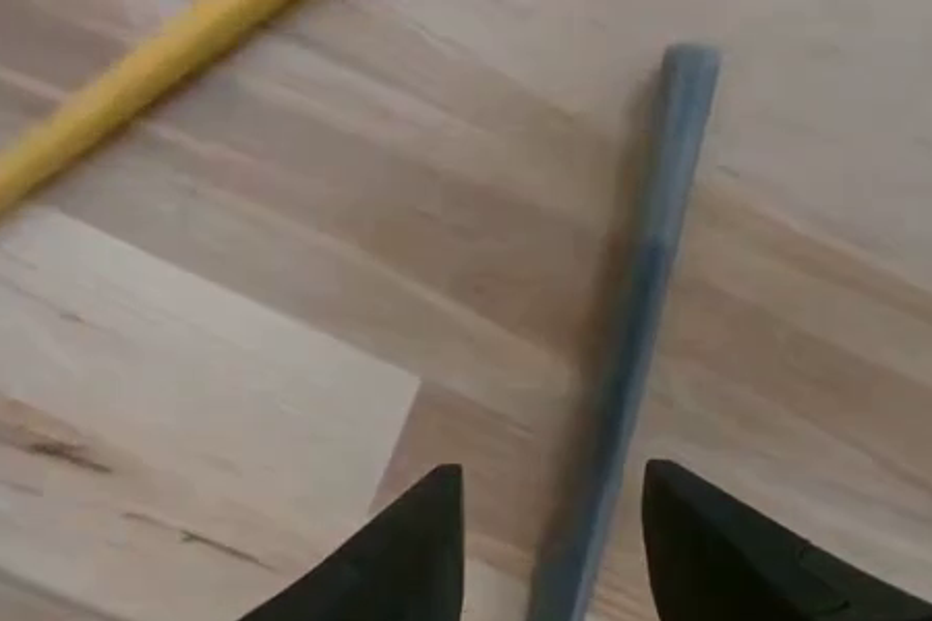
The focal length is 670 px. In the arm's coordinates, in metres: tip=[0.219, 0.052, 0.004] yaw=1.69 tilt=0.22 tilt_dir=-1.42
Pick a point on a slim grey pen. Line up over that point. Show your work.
Slim grey pen: pixel (572, 551)
Spot straight below the gripper: (565, 446)
Error right in the image ≈ 0.002 m
Error up in the image ≈ -0.021 m
Image right, in the arm's axes = (cos(yaw), sin(yaw)) = (cos(1.69), sin(1.69)) = (-0.119, 0.993)
Image up, in the arm's axes = (-sin(yaw), cos(yaw)) = (-0.993, -0.119)
Move = error right · image right + error up · image up = 0.002 · (-0.119, 0.993) + (-0.021) · (-0.993, -0.119) = (0.021, 0.004) m
Goal = tip + move = (0.219, 0.052) + (0.021, 0.004) = (0.240, 0.056) m
Distance to move = √(0.021² + 0.004²) = 0.021 m
Already lined up (within 0.02 m)? 0.021 ≥ 0.02, so no
